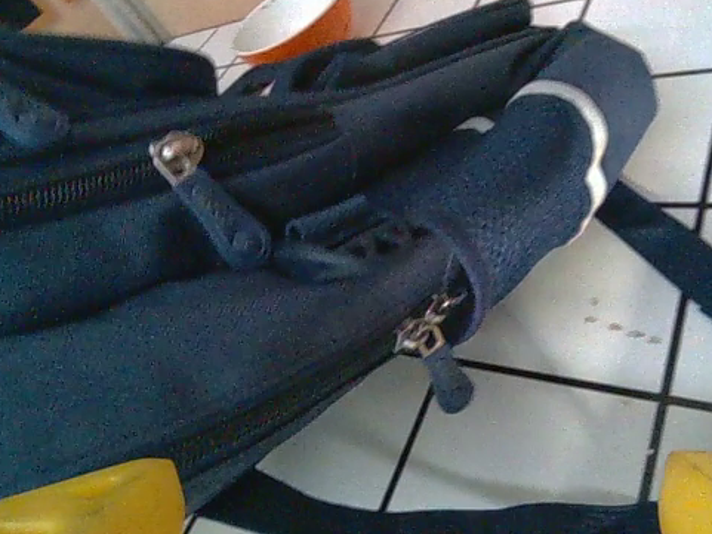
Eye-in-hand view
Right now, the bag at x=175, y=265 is 95 millimetres from the gripper tips.
